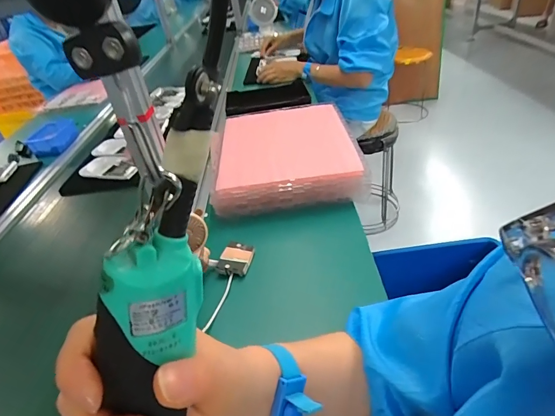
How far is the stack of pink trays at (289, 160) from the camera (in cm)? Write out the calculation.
Endpoints: (210, 199), (370, 176)
Physical size ~ 36.0 cm
Apparent size = sqrt((370 - 210)**2 + (199 - 176)**2) = 162 px
Focal length ~ 360 px
Depth = focal length * physical size / apparent size = 360 * 36.0 / 162 = 80.0 cm
